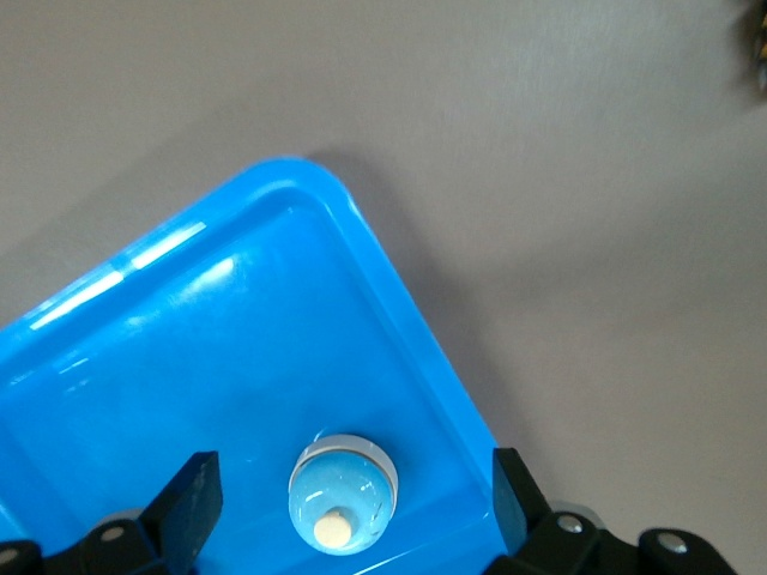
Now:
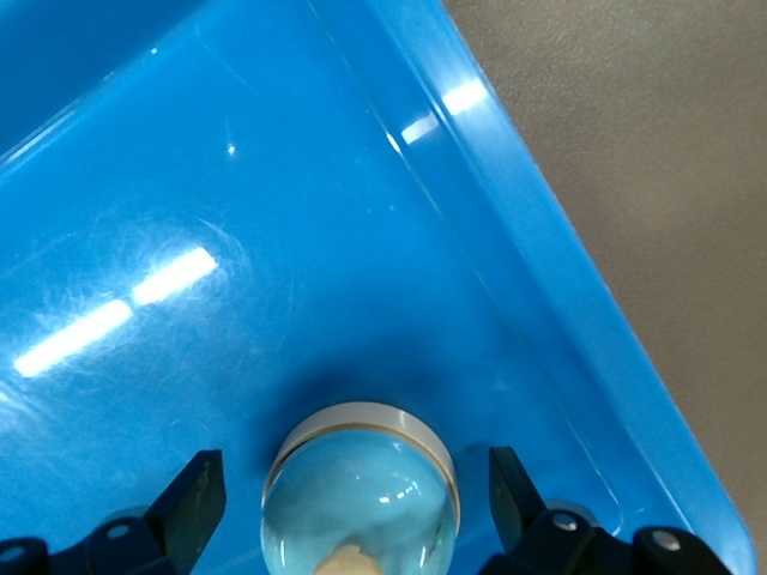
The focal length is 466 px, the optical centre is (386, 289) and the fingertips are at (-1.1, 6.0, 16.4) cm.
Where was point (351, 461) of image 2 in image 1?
[337, 468]
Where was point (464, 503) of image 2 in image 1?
[401, 494]
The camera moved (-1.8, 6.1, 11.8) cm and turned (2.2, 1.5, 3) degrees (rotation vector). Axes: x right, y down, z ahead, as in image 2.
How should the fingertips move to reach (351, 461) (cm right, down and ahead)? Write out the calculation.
Match in image 1: (337, 468)
Lens distortion: small
Without the rotation = (337, 468) rotated by (-2.2, -1.5, -3) degrees = (334, 492)
Shift in y = 492 - 461 = 31 px
Pixels from centre = 492 - 289 = 203 px
Depth = (focal length · move down - pixels from centre · move ahead) / shift = (466 · 6.1 - 203 · 11.8) / 31 = (2842.6 - 2395.4) / 31 = 447.2 / 31 = 14.4 cm
Right of the camera = (x - centre x) · depth / focal length = (351 - 386) · 14.4 / 466 = -1.1 cm
Down from the camera = (y - centre y) · depth / focal length = (461 - 289) · 14.4 / 466 = 5.3 cm
From the fingertips = (right, down, depth) - fingertips = (-1.1, 5.3, 14.4) - (-1.1, 6.0, 16.4) = (0.0, -0.7, -2.0) cm
Would the fingertips close on that exact spot? yes
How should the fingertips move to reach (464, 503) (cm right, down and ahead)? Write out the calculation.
Match in image 1: (401, 494)
Lens distortion: small
Without the rotation = (401, 494) rotated by (-2.2, -1.5, -3) degrees = (400, 515)
Shift in x = 400 - 464 = -64 px
Pixels from centre = 400 - 386 = 14 px
Depth = (focal length · move right - pixels from centre · move ahead) / shift = (466 · (-1.8) - 14 · 11.8) / (-64) = (-838.8 - 165.2) / (-64) = -1004 / (-64) = 15.7 cm
Right of the camera = (x - centre x) · depth / focal length = (464 - 386) · 15.7 / 466 = 2.6 cm
Down from the camera = (y - centre y) · depth / focal length = (503 - 289) · 15.7 / 466 = 7.2 cm
From the fingertips = (right, down, depth) - fingertips = (2.6, 7.2, 15.7) - (-1.1, 6.0, 16.4) = (3.7, 1.2, -0.7) cm
Would the fingertips close on that exact spot? maybe
